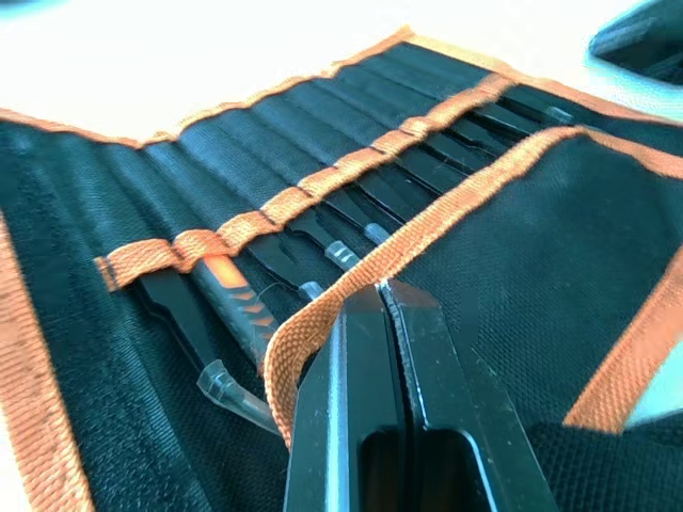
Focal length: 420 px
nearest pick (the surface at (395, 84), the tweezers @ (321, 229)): the tweezers @ (321, 229)
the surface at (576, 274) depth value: 0.115 m
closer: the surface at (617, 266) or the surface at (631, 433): the surface at (631, 433)
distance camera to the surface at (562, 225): 0.127 m
